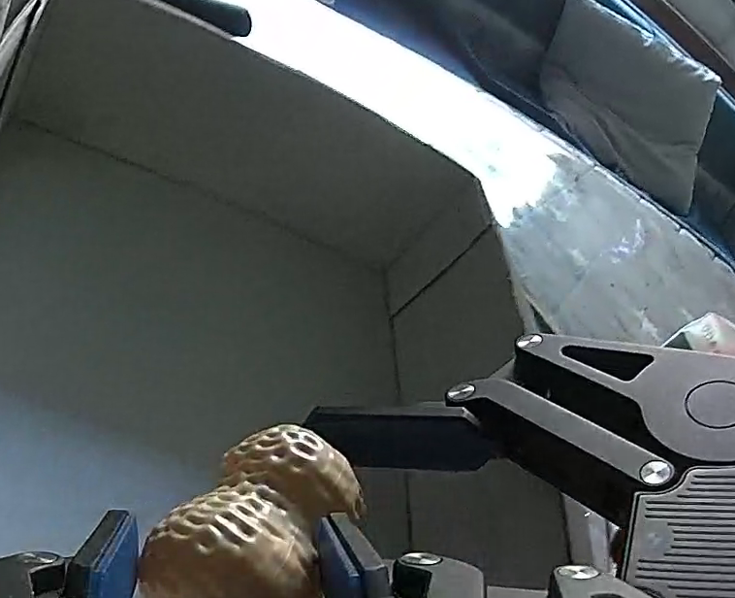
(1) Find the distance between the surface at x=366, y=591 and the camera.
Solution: 10.7 centimetres
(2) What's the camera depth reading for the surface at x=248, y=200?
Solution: 28.9 centimetres
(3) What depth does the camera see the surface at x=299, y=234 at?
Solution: 30.3 centimetres
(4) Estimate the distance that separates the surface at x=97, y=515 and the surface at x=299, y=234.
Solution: 15.8 centimetres
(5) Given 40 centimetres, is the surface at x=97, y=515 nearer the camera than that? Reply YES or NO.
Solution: YES
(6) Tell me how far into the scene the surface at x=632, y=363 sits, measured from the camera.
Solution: 18.8 centimetres
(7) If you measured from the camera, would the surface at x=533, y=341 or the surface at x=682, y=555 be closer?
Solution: the surface at x=682, y=555
